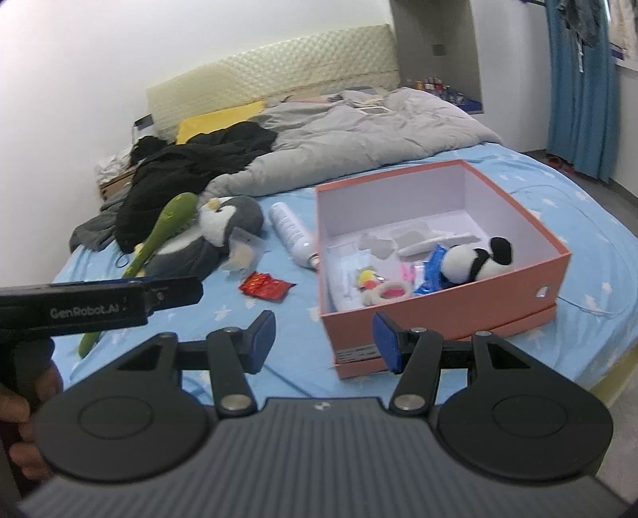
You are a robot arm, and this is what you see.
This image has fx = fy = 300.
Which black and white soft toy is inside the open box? The toy panda
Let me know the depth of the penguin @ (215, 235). about 22.8 inches
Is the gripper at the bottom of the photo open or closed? Open
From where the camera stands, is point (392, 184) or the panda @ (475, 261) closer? the panda @ (475, 261)
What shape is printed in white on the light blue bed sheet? Stars
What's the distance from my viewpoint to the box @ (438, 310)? about 11.1 inches
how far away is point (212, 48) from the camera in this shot about 63.9 inches
